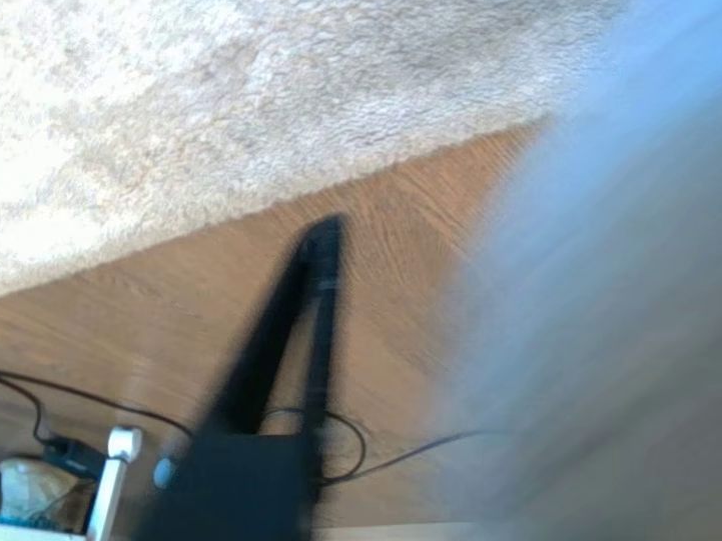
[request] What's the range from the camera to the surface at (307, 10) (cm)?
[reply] 29.2 centimeters or so.
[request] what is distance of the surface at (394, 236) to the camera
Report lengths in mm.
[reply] I'd estimate 438 millimeters.
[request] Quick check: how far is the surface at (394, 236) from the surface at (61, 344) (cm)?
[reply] I'd say 38.8 centimeters.
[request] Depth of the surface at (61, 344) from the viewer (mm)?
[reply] Close to 645 millimeters.
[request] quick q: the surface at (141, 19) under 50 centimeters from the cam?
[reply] Yes.
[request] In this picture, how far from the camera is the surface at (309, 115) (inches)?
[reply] About 13.7 inches.
